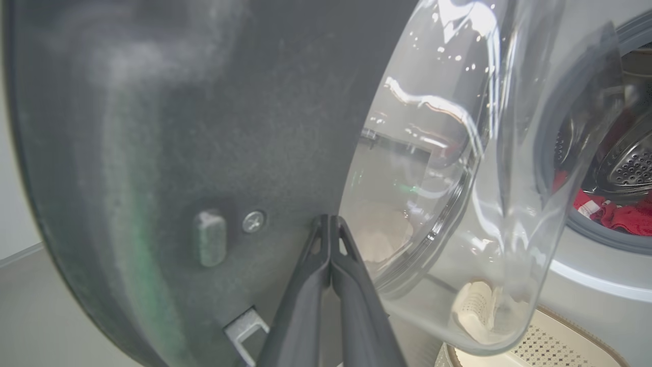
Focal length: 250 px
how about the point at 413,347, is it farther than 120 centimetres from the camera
no
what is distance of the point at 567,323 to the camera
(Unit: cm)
roughly 42.6 centimetres
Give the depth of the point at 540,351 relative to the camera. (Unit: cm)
roughly 46.4 centimetres
